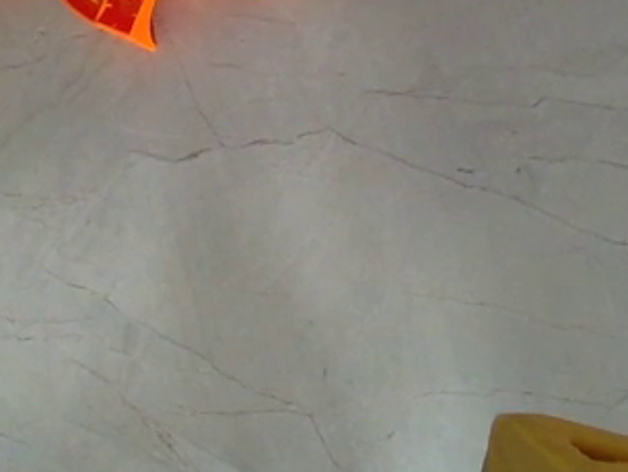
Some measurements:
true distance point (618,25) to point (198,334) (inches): 6.0
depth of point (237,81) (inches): 10.3
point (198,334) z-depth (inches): 10.3
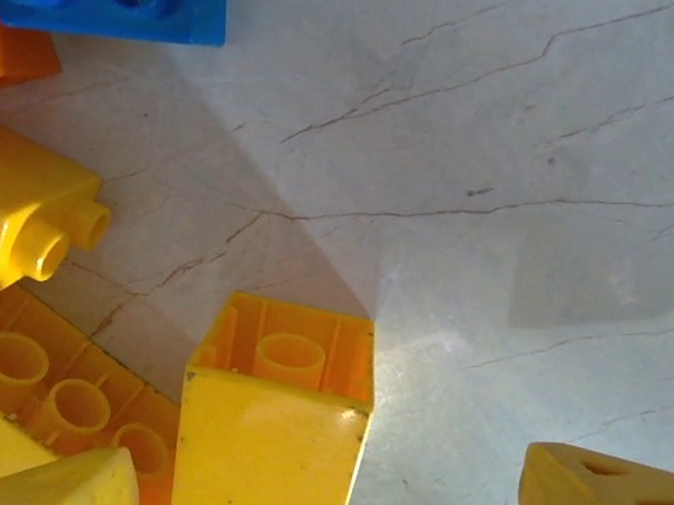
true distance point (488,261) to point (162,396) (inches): 3.1
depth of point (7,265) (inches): 3.4
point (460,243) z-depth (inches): 4.3
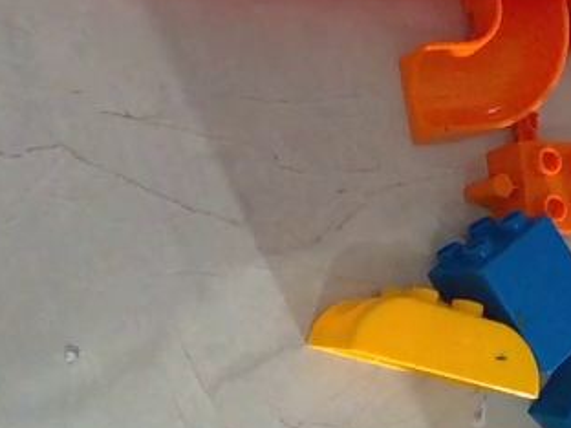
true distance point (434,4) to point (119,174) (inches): 5.3
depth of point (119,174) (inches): 8.5
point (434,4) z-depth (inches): 10.5
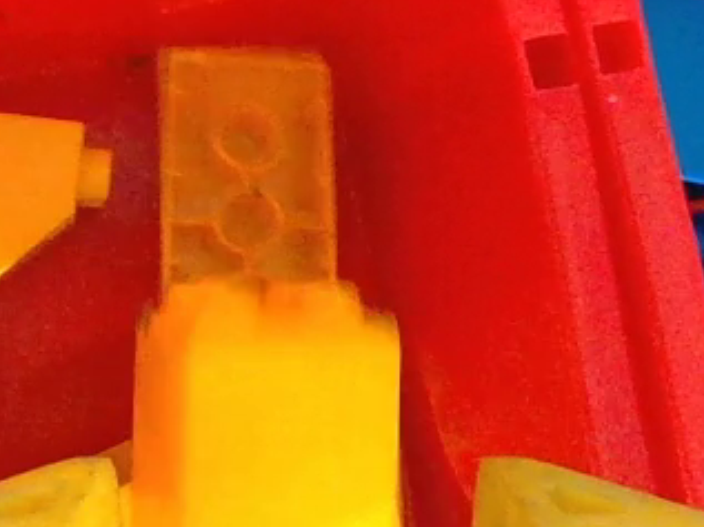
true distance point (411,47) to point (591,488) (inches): 3.1
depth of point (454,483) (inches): 6.5
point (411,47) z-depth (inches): 5.6
